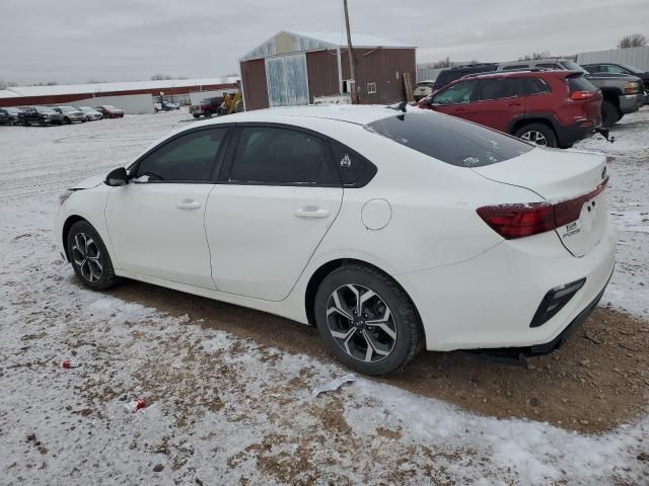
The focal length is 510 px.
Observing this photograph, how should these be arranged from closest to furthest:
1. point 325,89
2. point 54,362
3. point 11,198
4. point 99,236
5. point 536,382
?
point 536,382 → point 54,362 → point 99,236 → point 11,198 → point 325,89

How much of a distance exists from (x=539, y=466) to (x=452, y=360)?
990mm

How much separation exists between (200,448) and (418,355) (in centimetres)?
148

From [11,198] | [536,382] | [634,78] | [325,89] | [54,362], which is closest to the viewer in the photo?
[536,382]

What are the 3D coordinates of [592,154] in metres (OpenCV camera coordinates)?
(1.76, -0.58, 3.35)

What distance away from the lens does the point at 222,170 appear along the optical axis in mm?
3611

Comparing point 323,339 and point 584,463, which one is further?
point 323,339

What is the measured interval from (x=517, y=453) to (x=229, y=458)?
140 cm

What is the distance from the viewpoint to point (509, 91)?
9516 millimetres

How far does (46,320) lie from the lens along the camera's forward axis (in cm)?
421

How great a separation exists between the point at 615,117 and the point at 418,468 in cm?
1356

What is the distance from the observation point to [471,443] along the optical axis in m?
2.51

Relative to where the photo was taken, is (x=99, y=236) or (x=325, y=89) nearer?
(x=99, y=236)

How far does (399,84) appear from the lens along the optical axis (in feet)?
103

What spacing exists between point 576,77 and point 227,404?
878cm

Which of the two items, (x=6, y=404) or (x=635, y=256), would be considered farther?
(x=635, y=256)

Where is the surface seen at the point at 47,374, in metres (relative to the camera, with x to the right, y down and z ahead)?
(-1.84, 0.87, 3.39)

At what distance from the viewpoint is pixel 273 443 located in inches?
103

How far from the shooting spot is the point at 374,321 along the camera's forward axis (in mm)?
2965

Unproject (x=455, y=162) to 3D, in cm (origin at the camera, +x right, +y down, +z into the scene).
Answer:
(73, -45, 285)

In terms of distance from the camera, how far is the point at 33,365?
3.51 meters

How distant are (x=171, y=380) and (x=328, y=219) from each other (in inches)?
56.5

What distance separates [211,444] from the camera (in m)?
2.63
